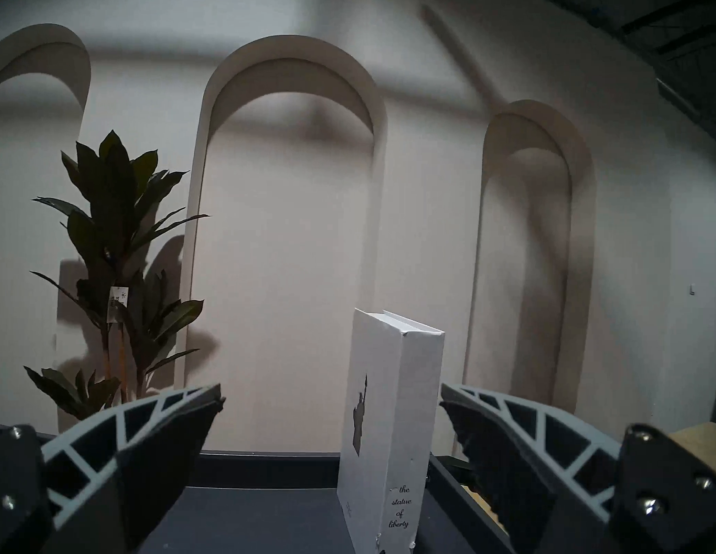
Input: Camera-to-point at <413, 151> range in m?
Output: 1.53 m.
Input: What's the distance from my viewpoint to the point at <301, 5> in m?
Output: 1.39 m.
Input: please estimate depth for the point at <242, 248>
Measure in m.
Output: 1.51 m.
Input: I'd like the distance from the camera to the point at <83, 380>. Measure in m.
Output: 1.07 m.
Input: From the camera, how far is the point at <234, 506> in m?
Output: 0.38 m.
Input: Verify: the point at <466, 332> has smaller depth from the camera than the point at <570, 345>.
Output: Yes.
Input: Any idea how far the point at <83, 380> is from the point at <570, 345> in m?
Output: 2.42 m.
